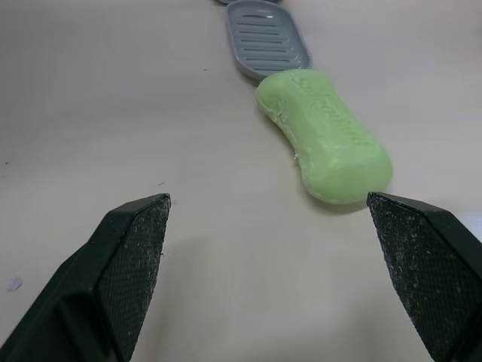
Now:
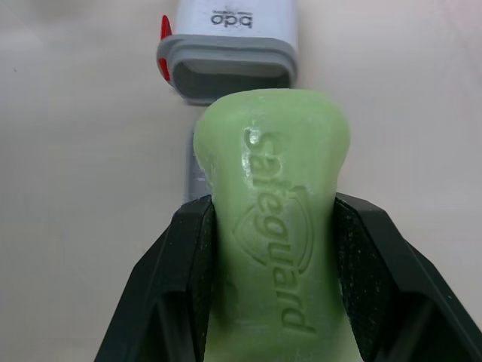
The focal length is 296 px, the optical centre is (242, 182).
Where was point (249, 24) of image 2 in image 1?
out of view
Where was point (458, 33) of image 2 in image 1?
out of view
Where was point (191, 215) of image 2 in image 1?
on the gripper
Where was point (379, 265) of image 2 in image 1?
on the gripper
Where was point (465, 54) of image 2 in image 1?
out of view
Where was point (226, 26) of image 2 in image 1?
out of view
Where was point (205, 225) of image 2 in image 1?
on the gripper
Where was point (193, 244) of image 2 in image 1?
on the gripper
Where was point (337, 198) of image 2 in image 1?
on the gripper
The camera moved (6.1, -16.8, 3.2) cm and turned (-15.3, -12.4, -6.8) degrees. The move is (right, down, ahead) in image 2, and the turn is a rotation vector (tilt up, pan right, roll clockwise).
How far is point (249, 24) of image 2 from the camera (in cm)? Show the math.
Match in image 1: out of view, so can't triangulate
Depth ~ 13.9 cm
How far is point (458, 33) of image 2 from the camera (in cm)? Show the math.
Match in image 1: out of view, so can't triangulate
Depth ~ 18.4 cm
